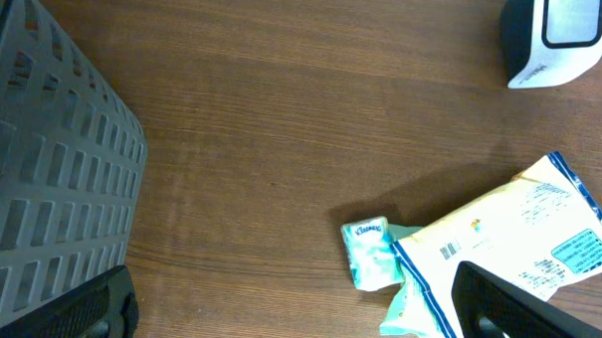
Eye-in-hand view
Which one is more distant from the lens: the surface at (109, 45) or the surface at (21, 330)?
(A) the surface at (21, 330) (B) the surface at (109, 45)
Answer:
(B) the surface at (109, 45)
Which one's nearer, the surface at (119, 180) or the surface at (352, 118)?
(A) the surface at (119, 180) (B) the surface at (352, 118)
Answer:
(A) the surface at (119, 180)
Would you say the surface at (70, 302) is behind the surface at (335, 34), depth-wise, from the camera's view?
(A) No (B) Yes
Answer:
(A) No
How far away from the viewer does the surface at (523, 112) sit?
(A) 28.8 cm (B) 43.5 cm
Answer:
(B) 43.5 cm
